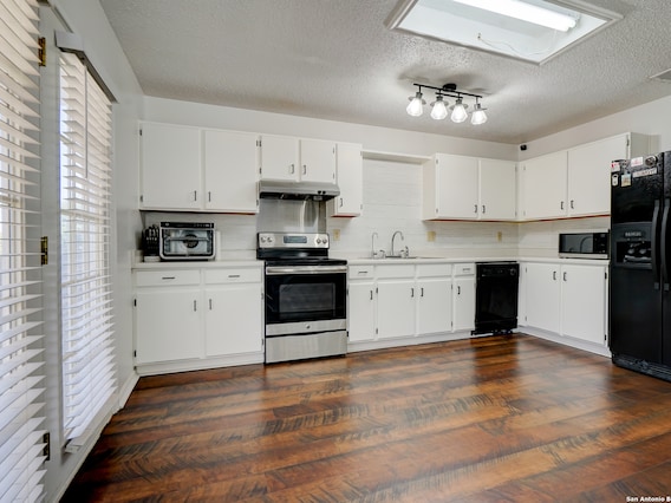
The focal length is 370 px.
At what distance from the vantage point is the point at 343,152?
12.8ft

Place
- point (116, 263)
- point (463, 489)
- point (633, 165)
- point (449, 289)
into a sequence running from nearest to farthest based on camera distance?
1. point (463, 489)
2. point (116, 263)
3. point (633, 165)
4. point (449, 289)

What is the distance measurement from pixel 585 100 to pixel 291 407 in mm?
3874

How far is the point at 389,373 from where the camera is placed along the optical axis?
310 cm

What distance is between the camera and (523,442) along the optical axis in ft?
6.52

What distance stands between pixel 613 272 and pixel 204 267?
3.65 meters

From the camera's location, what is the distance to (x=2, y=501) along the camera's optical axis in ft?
3.76

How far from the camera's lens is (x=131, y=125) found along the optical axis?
3.04m

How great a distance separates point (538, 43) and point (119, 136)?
3.07 metres

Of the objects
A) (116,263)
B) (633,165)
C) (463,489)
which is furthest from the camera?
(633,165)

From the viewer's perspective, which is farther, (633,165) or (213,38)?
(633,165)

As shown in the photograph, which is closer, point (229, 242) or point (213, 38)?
point (213, 38)

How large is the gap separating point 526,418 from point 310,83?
10.1 feet

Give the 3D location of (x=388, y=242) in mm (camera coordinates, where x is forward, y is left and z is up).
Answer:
(4520, -656, 110)

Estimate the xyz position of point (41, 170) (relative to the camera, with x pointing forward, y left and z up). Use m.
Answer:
(1.47, 1.13, 0.31)

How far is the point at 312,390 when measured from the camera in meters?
2.77

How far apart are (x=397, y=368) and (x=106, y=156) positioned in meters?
2.66

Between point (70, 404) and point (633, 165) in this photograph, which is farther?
point (633, 165)

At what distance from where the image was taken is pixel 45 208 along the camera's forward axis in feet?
4.90

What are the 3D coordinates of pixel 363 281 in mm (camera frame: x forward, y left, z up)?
(3730, -288, -307)

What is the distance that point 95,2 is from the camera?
2142mm

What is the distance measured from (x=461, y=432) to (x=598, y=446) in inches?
27.9

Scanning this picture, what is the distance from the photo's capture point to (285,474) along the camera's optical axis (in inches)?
69.6
